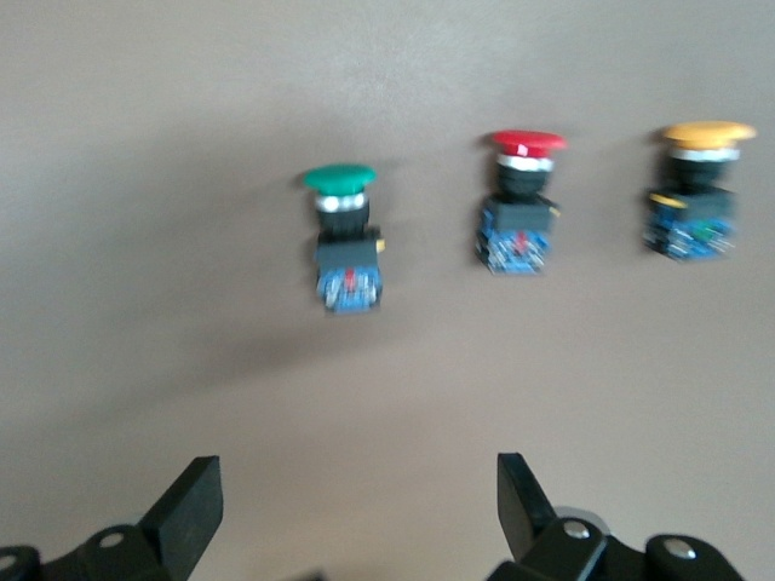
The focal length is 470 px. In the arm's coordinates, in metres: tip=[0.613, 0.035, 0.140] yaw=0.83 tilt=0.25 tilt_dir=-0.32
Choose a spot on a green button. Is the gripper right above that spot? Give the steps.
Green button: pixel (343, 240)
Where the gripper would land: (347, 313)
Offset right in the picture: about 0.000 m
Offset up in the picture: about 0.052 m
Picture right, in the arm's axes = (cos(yaw), sin(yaw)) = (cos(0.83), sin(0.83)) = (0.675, 0.738)
Picture up, in the arm's axes = (-sin(yaw), cos(yaw)) = (-0.738, 0.675)
Move = offset right * picture right + offset up * picture up = 0.000 * (0.675, 0.738) + 0.052 * (-0.738, 0.675) = (-0.038, 0.035) m
New position = tip + move = (0.613, 0.035) + (-0.038, 0.035) = (0.575, 0.070) m
Length of the move = sqrt((-0.038)^2 + 0.035^2) = 0.052 m
Lined up (within 0.02 m)? 0.052 >= 0.02, so no
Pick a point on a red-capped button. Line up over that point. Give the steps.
Red-capped button: pixel (521, 200)
Where the gripper would land: (347, 313)
Offset right in the picture: about 0.098 m
Offset up in the picture: about 0.071 m
Picture right, in the arm's axes = (cos(yaw), sin(yaw)) = (cos(0.83), sin(0.83)) = (0.675, 0.738)
Picture up, in the arm's axes = (-sin(yaw), cos(yaw)) = (-0.738, 0.675)
Move = offset right * picture right + offset up * picture up = 0.098 * (0.675, 0.738) + 0.071 * (-0.738, 0.675) = (0.014, 0.120) m
New position = tip + move = (0.613, 0.035) + (0.014, 0.120) = (0.627, 0.155) m
Length of the move = sqrt(0.014^2 + 0.120^2) = 0.121 m
Lined up before the move (within 0.02 m)? 0.121 >= 0.02, so no
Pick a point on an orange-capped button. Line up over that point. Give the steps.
Orange-capped button: pixel (696, 188)
Where the gripper would land: (347, 313)
Offset right in the picture: about 0.204 m
Offset up in the picture: about 0.076 m
Picture right, in the arm's axes = (cos(yaw), sin(yaw)) = (cos(0.83), sin(0.83)) = (0.675, 0.738)
Picture up, in the arm's axes = (-sin(yaw), cos(yaw)) = (-0.738, 0.675)
Move = offset right * picture right + offset up * picture up = 0.204 * (0.675, 0.738) + 0.076 * (-0.738, 0.675) = (0.082, 0.202) m
New position = tip + move = (0.613, 0.035) + (0.082, 0.202) = (0.695, 0.237) m
Length of the move = sqrt(0.082^2 + 0.202^2) = 0.218 m
Lined up before the move (within 0.02 m)? 0.218 >= 0.02, so no
